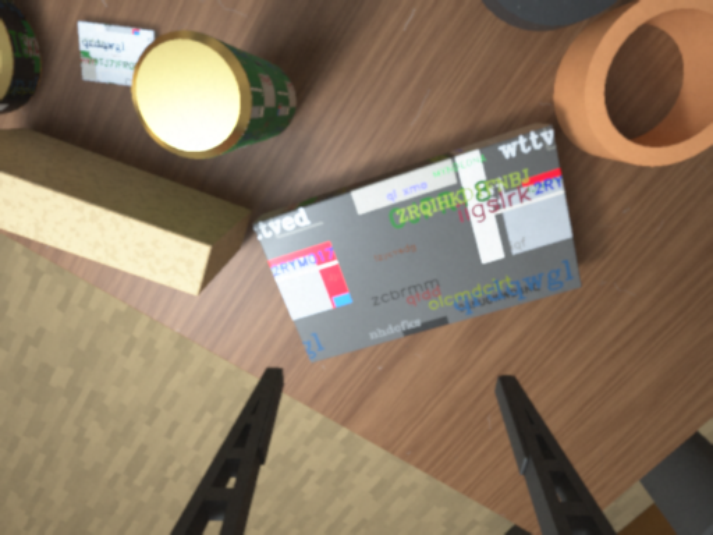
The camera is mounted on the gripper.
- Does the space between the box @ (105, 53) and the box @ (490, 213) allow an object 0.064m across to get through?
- Yes
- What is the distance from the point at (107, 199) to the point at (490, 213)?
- 0.244m
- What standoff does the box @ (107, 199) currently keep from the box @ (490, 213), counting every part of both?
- 0.008m
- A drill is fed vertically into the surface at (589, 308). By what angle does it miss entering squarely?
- 0 degrees
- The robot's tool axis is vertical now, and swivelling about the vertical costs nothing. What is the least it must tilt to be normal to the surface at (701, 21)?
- 90 degrees
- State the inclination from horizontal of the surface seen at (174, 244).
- 0 degrees
